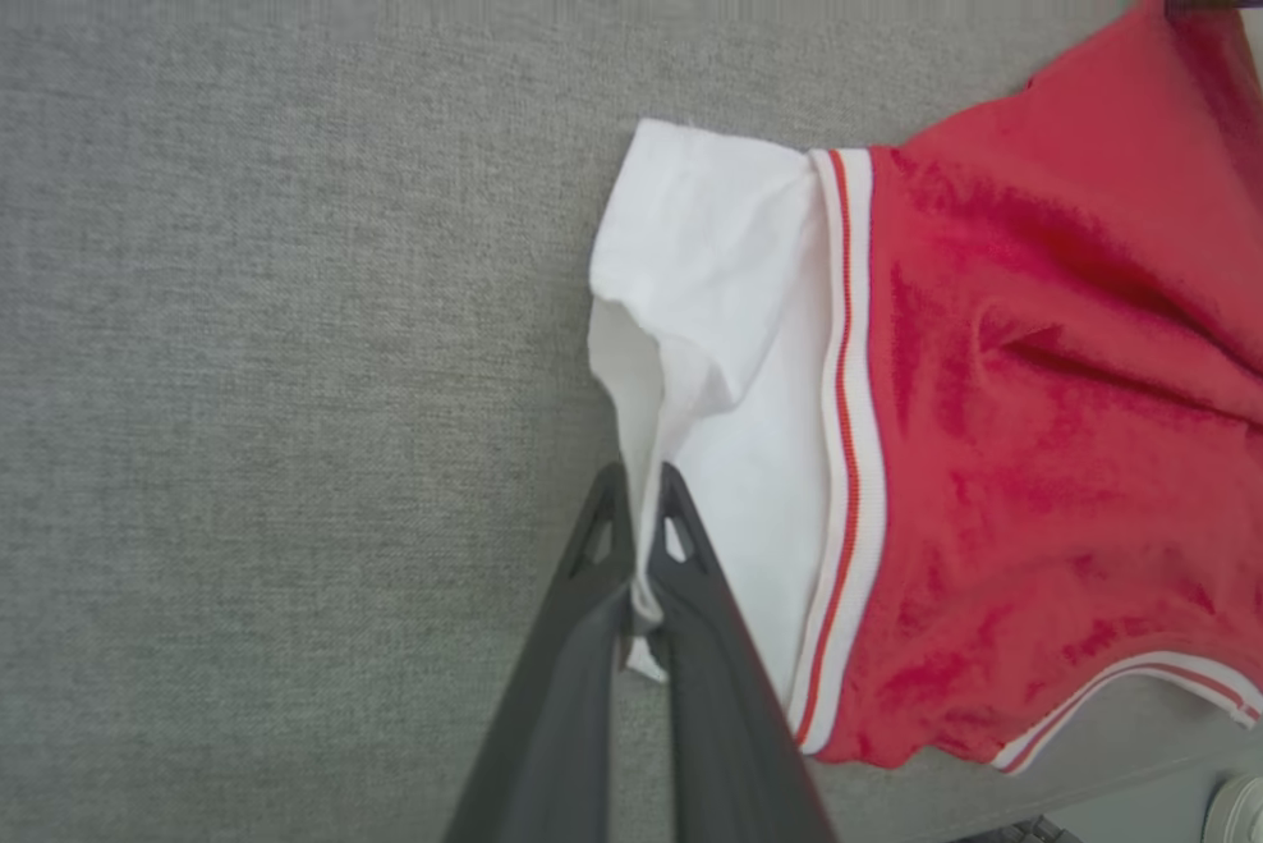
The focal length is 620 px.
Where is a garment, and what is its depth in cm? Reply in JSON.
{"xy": [1075, 481], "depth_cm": 19.2}
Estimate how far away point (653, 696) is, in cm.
15.7
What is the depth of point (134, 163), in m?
0.12
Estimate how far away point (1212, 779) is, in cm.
78.2
